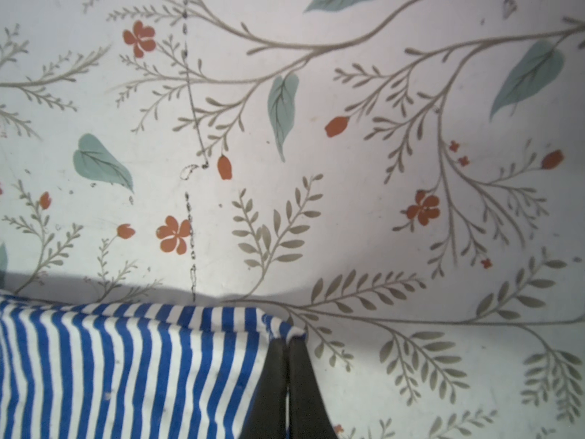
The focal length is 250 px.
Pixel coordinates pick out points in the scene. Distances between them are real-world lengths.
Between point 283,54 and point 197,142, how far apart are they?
5.1 centimetres

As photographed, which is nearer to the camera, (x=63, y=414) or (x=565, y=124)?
(x=565, y=124)

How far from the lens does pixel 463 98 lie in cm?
9.8

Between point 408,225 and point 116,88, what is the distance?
0.457ft

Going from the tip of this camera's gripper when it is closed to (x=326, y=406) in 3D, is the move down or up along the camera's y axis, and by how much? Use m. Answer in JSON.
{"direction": "down", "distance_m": 0.030}

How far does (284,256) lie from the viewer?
0.354 feet

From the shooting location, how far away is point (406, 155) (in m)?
0.101

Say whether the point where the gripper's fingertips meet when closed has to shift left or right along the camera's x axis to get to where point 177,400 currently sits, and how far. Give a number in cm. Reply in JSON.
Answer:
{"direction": "left", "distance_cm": 5.0}

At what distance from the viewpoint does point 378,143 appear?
0.101 metres

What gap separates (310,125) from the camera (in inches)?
4.04

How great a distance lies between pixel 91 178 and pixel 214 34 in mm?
82

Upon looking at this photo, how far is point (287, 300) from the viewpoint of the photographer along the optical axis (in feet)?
0.359

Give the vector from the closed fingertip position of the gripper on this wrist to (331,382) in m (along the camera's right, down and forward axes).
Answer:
(0.020, 0.020, 0.016)

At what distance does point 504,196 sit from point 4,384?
0.795ft

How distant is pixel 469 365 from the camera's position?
0.349 feet

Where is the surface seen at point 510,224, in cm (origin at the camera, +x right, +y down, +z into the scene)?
(8.8, 0.2, 10.1)

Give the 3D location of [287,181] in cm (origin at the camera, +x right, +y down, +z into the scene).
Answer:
(-0.2, -1.6, 10.5)

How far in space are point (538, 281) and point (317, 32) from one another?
5.17 inches

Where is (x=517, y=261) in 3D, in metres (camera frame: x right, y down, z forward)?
(0.092, 0.016, 0.102)

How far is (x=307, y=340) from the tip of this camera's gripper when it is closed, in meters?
0.017

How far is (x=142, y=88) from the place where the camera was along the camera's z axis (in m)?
0.106

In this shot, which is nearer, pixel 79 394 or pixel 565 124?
pixel 565 124

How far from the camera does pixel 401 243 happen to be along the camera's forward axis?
0.342ft

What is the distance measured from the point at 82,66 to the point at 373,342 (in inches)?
6.81
